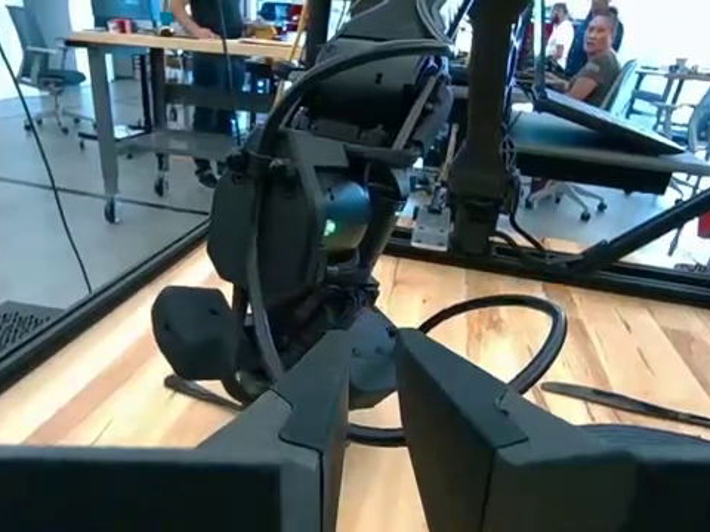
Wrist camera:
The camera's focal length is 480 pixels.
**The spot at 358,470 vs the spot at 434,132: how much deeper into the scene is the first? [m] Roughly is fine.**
Approx. 0.08 m

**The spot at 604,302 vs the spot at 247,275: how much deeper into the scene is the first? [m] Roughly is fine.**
Approx. 0.39 m

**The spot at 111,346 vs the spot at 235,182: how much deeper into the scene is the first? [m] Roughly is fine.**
Approx. 0.21 m

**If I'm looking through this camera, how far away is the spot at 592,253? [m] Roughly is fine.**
Approx. 0.64 m

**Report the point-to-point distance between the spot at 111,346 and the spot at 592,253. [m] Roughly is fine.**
Approx. 0.58 m

